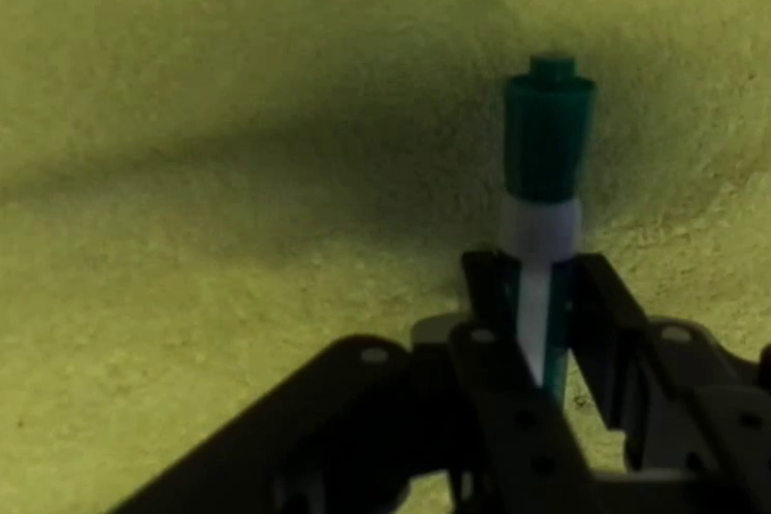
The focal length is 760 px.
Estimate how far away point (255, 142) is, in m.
0.169
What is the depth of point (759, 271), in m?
0.200
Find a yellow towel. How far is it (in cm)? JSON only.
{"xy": [129, 46], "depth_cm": 16.0}
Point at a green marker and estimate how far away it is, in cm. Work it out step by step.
Pixel: (546, 95)
Edge pixels: (502, 221), (579, 229)
Span in the image = √((579 − 502)² + (229 − 221)²) = 77 px
Physical span ≈ 1.6 cm
Distance = focal length × physical span ÷ span in the image = 760 × 1.6 ÷ 77 = 15.8 cm
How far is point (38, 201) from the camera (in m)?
0.165
